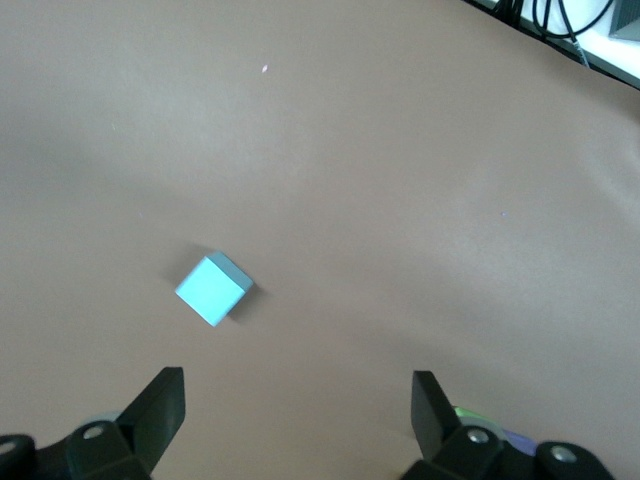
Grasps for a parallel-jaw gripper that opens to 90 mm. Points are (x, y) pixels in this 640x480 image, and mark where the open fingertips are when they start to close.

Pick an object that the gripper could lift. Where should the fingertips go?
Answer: [[192, 263], [241, 308]]

